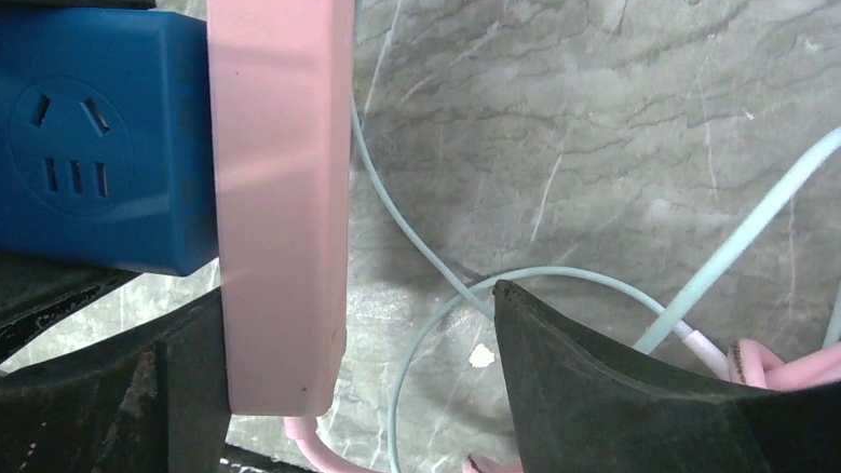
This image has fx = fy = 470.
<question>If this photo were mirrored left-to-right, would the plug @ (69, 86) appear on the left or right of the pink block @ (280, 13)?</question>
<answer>right</answer>
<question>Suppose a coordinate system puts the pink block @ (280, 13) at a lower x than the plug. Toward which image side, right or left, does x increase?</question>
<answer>left</answer>
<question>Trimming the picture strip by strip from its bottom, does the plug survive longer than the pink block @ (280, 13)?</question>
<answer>no</answer>
